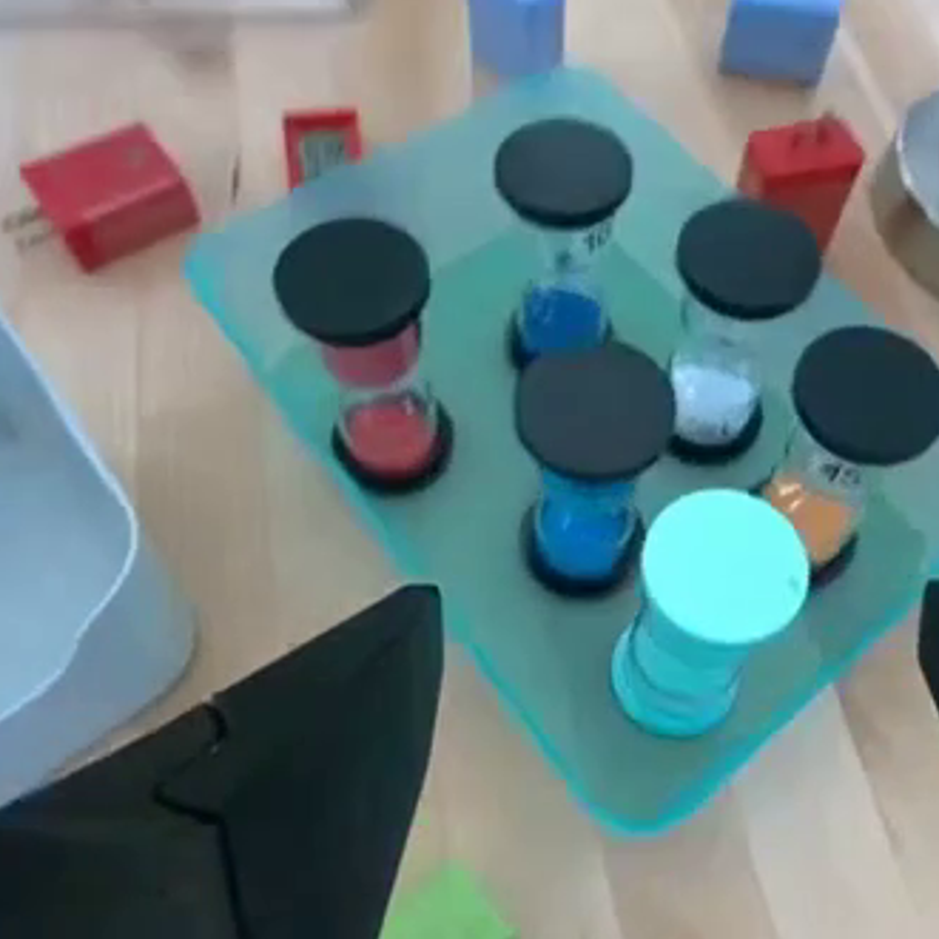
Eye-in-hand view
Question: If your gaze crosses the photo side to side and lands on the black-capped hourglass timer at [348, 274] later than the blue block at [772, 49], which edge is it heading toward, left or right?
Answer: Left

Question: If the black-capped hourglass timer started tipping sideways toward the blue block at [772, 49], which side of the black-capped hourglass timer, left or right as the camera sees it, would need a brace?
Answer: Right

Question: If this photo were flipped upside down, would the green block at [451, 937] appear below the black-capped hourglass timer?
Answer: No

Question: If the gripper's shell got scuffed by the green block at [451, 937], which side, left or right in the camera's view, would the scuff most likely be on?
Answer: Left

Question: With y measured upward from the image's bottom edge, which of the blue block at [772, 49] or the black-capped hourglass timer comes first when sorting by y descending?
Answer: The blue block

